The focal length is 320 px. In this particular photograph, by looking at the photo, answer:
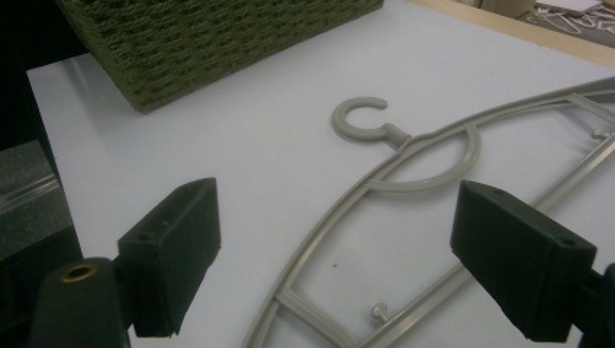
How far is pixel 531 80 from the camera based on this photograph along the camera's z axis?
32.2 cm

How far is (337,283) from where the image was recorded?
0.198 meters

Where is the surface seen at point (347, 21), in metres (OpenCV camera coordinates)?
(0.057, -0.215, 0.441)

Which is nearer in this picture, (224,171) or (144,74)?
(224,171)

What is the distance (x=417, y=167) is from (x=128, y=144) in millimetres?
266

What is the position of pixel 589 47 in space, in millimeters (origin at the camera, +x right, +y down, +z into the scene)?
(355, -159, 394)

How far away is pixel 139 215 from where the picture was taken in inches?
9.67

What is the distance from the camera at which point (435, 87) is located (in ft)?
1.070

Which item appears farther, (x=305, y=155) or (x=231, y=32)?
(x=231, y=32)

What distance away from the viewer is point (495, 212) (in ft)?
0.265

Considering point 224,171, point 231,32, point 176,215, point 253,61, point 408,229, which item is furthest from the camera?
point 253,61

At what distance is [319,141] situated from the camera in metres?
0.285

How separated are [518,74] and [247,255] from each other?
33.0cm

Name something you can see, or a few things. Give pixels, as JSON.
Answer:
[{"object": "hanger", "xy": [406, 145]}]

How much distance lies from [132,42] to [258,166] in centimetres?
16.7

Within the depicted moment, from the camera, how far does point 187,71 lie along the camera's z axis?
13.20 inches

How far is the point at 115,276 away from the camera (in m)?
0.062

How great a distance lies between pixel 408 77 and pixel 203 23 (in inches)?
8.74
